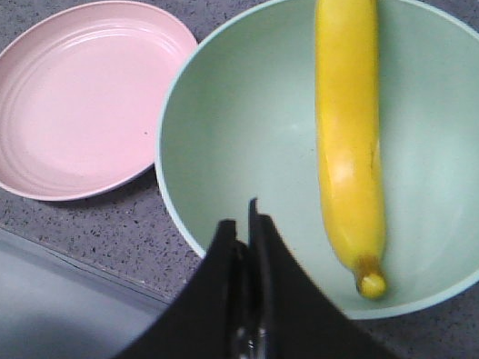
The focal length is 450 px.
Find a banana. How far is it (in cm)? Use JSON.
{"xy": [346, 20], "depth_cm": 25.9}
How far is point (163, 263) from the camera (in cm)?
31.3
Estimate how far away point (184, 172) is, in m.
0.260
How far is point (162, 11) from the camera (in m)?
0.400
